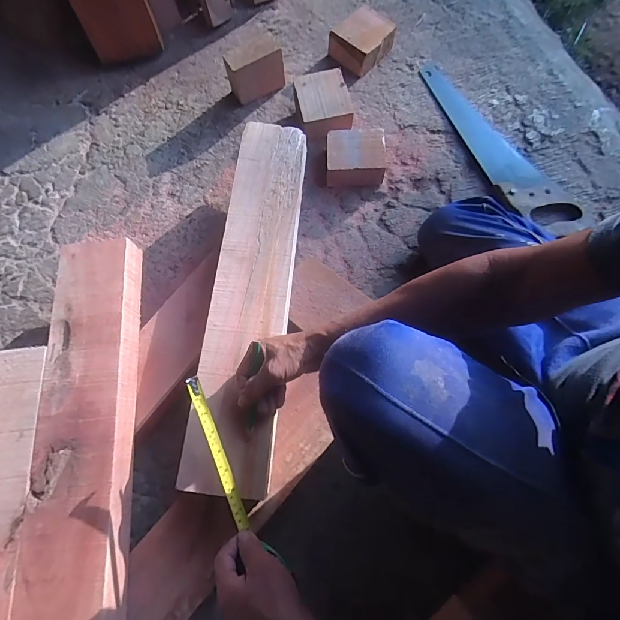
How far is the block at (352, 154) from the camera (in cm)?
75.5
